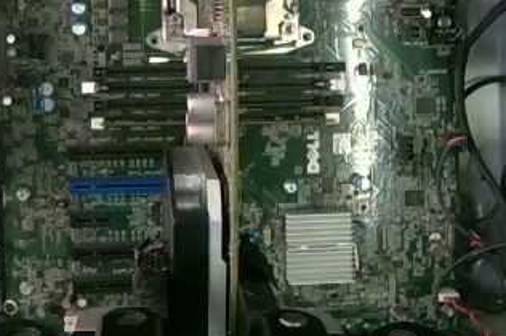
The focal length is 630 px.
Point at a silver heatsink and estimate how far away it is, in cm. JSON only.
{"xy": [316, 247], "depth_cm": 38.8}
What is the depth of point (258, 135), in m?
0.390
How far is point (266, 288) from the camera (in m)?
0.130
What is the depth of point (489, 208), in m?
0.396
